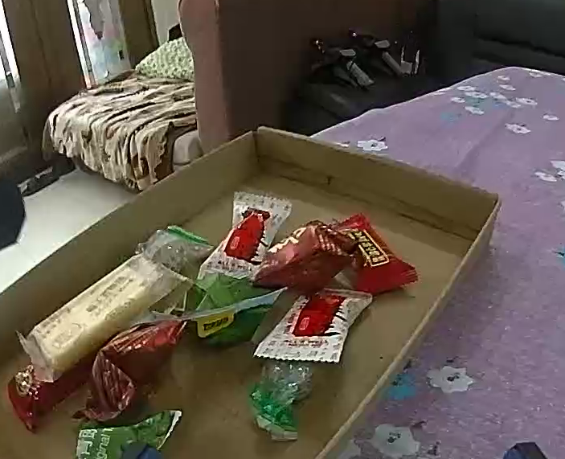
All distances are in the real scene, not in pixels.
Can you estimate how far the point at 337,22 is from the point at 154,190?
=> approximately 52.2 in
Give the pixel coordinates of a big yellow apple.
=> not in this picture
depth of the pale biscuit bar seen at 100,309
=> approximately 9.5 in
